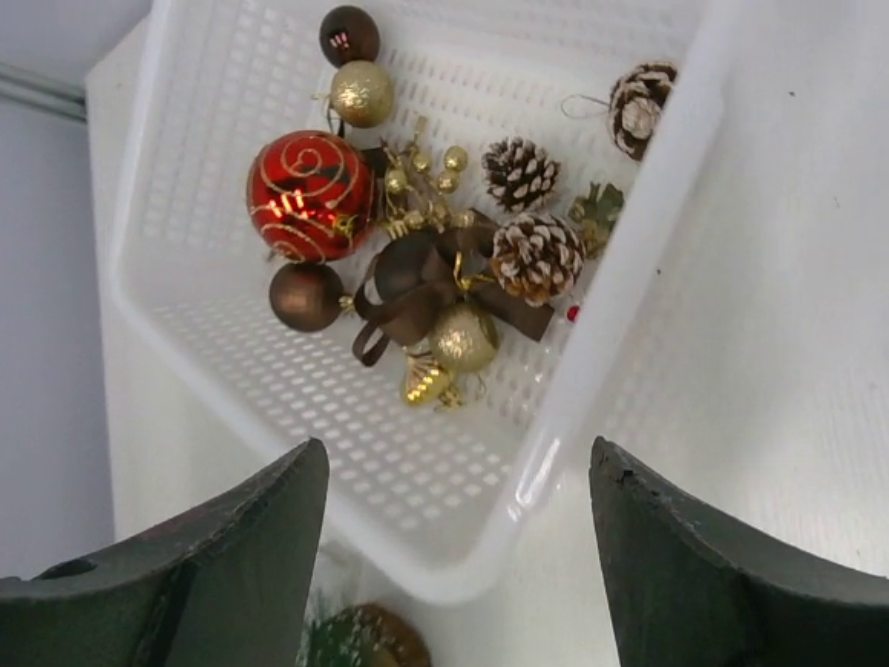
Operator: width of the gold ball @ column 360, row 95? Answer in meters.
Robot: 0.037 m
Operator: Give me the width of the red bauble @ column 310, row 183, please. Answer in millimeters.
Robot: 70 mm
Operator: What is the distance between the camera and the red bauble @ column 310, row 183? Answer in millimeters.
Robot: 327 mm
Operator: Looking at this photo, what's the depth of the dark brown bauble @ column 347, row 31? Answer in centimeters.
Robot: 35.8 cm
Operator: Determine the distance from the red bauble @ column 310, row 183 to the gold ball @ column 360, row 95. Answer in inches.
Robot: 2.7 in
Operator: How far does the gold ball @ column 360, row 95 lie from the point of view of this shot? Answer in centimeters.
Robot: 35.2 cm
